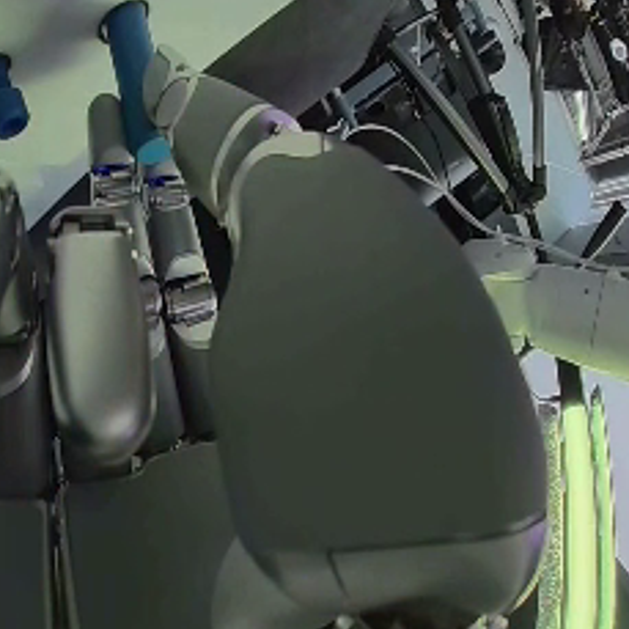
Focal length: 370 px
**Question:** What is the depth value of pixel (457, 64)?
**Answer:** roughly 0.672 meters

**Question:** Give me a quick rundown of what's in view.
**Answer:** A dark grey robotic hand fills most of the frame, with its fingertips by a blue cylindrical piece at the top left. Another blue piece sits at the left edge. Behind the hand are a pale arm-like part, black struts, loose cables and some bright green strips.

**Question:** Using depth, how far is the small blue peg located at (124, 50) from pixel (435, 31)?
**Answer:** roughly 0.763 meters

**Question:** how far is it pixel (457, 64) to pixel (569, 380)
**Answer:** roughly 0.534 meters

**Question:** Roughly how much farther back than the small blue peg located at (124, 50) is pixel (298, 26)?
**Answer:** roughly 0.149 meters

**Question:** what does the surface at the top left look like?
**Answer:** It's a smooth, plain, pale surface with a slight greenish tint.

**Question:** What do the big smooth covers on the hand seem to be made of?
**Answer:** They look like matte hard plastic.

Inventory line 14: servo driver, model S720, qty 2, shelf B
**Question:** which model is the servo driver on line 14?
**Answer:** S720

